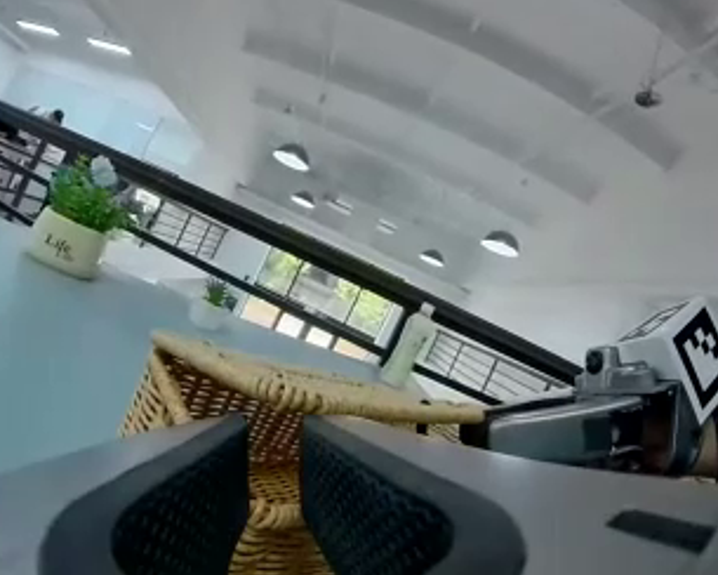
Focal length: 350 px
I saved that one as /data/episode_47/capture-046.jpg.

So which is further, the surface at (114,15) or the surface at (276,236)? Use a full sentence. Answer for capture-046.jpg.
Between the surface at (276,236) and the surface at (114,15), the one that lies farther from the camera is the surface at (114,15).

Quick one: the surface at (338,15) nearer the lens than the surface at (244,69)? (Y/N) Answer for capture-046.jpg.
Y

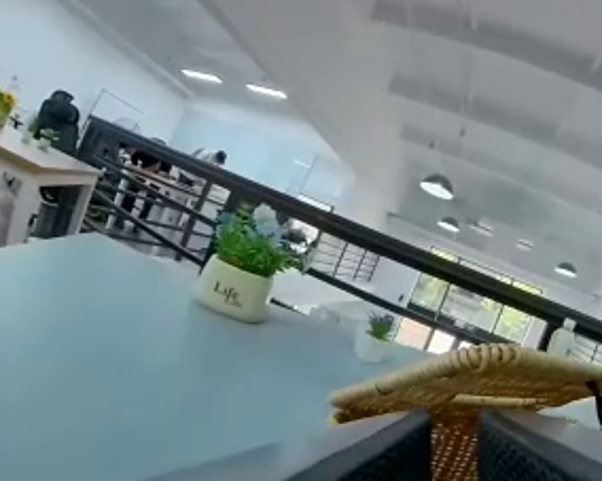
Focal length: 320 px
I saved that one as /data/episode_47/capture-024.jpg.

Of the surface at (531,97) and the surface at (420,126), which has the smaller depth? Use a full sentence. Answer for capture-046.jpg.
Between the surface at (531,97) and the surface at (420,126), the lens is nearest to the surface at (531,97).

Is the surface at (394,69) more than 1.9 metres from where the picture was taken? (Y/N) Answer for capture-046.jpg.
Y

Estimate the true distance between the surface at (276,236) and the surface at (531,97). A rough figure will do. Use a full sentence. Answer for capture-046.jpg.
Measured in 3D, the distance from the surface at (276,236) to the surface at (531,97) is 3.7 metres.

